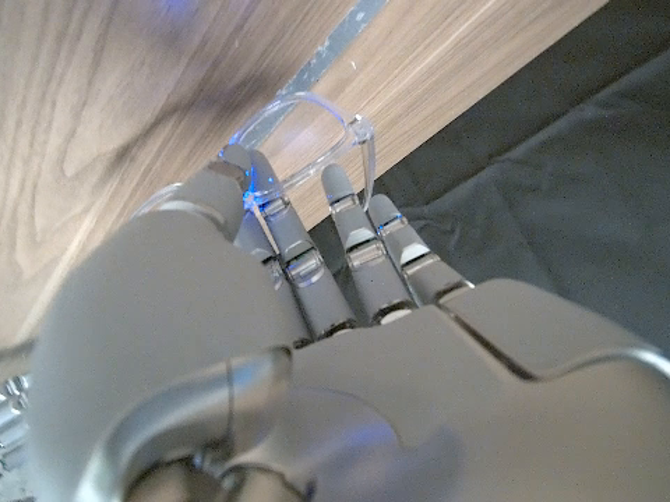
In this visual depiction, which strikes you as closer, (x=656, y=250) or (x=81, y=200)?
(x=81, y=200)

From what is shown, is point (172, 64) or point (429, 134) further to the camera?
point (429, 134)

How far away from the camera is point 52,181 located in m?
0.162

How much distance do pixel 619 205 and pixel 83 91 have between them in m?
0.441

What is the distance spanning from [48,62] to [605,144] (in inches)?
17.45

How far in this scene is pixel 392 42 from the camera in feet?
0.721

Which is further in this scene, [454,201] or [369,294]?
[454,201]

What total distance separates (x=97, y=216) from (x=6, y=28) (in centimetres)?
13.2

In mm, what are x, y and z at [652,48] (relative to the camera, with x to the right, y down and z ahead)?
(291, -172, 329)

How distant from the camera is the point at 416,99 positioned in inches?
12.09

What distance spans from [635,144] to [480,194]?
0.131 meters

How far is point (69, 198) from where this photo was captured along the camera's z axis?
0.178 meters

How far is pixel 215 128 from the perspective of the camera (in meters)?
0.198

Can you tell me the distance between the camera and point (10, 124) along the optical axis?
12.4 cm

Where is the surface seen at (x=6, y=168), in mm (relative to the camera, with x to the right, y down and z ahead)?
(-166, -39, 139)

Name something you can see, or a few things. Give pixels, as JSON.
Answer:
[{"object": "glasses", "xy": [318, 124]}]

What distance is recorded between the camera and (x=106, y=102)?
14.1 cm

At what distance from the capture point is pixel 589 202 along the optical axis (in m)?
0.347
